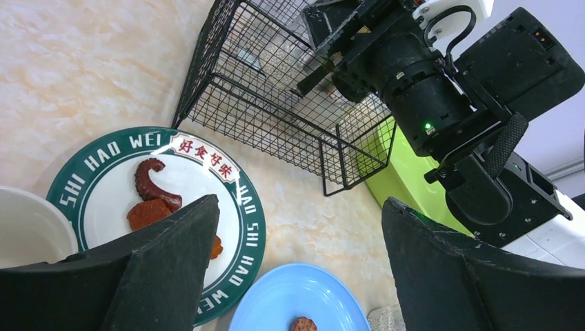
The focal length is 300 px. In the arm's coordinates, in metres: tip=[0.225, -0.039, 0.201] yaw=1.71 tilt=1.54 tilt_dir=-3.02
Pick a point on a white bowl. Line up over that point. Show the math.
White bowl: pixel (37, 234)
Where the gripper would land: (167, 290)
Error right in the image ≈ -0.104 m
Error up in the image ≈ 0.003 m
Image right, in the arm's axes = (cos(yaw), sin(yaw)) = (cos(1.71), sin(1.71)) = (-0.139, 0.990)
Image up, in the arm's axes = (-sin(yaw), cos(yaw)) = (-0.990, -0.139)
Move = error right × image right + error up × image up = -0.104 × (-0.139, 0.990) + 0.003 × (-0.990, -0.139) = (0.011, -0.103) m
Goal = tip + move = (0.225, -0.039) + (0.011, -0.103) = (0.236, -0.142) m
Distance to move = √(0.011² + (-0.103)²) = 0.104 m
Lined up already (within 0.02 m)? 0.104 ≥ 0.02, so no
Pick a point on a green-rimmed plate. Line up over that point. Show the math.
Green-rimmed plate: pixel (92, 192)
Where the gripper would land: (167, 290)
Error right in the image ≈ -0.089 m
Error up in the image ≈ 0.064 m
Image right, in the arm's axes = (cos(yaw), sin(yaw)) = (cos(1.71), sin(1.71)) = (-0.139, 0.990)
Image up, in the arm's axes = (-sin(yaw), cos(yaw)) = (-0.990, -0.139)
Move = error right × image right + error up × image up = -0.089 × (-0.139, 0.990) + 0.064 × (-0.990, -0.139) = (-0.051, -0.097) m
Goal = tip + move = (0.225, -0.039) + (-0.051, -0.097) = (0.174, -0.136) m
Distance to move = √((-0.051)² + (-0.097)²) = 0.110 m
Lined up already (within 0.02 m)? 0.110 ≥ 0.02, so no
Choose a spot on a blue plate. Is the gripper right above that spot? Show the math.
Blue plate: pixel (297, 291)
Where the gripper would land: (167, 290)
Error right in the image ≈ 0.140 m
Error up in the image ≈ 0.021 m
Image right, in the arm's axes = (cos(yaw), sin(yaw)) = (cos(1.71), sin(1.71)) = (-0.139, 0.990)
Image up, in the arm's axes = (-sin(yaw), cos(yaw)) = (-0.990, -0.139)
Move = error right × image right + error up × image up = 0.140 × (-0.139, 0.990) + 0.021 × (-0.990, -0.139) = (-0.040, 0.136) m
Goal = tip + move = (0.225, -0.039) + (-0.040, 0.136) = (0.185, 0.097) m
Distance to move = √((-0.040)² + 0.136²) = 0.142 m
Lined up (within 0.02 m)? 0.142 ≥ 0.02, so no
